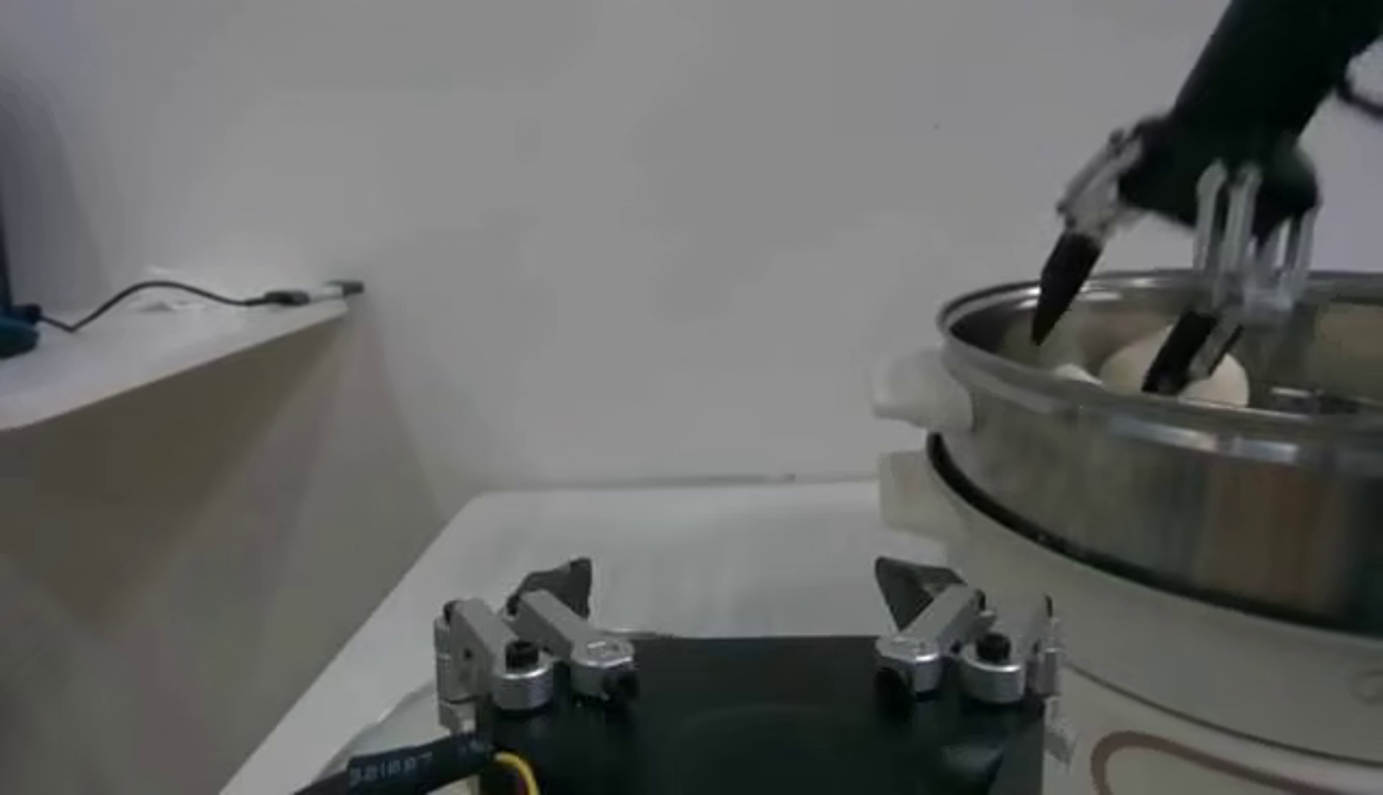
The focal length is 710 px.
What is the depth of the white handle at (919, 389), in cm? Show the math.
True span ≈ 4.4 cm
Opposite edges: (871, 389), (964, 389)
Apparent span = 964 - 871 = 93 px
Distance from the camera = focal length · true span / apparent span = 710 · 4.4 / 93 = 33.6 cm
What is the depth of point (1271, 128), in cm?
28.7
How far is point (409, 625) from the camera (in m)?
0.523
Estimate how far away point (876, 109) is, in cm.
59.1
